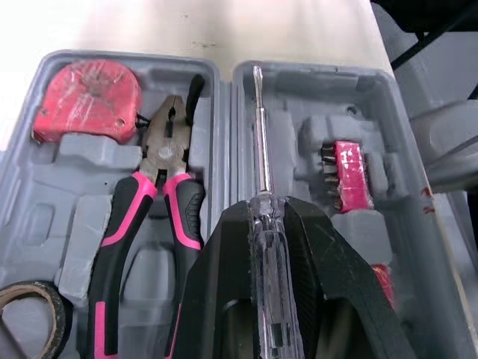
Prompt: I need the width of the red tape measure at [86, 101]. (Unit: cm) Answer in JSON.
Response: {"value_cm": 6.0}

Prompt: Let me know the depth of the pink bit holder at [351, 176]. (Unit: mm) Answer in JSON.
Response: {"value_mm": 174}

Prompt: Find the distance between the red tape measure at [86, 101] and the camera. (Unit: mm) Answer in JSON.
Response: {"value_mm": 179}

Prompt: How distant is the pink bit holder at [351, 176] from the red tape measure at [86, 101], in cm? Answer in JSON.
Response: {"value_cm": 16.7}

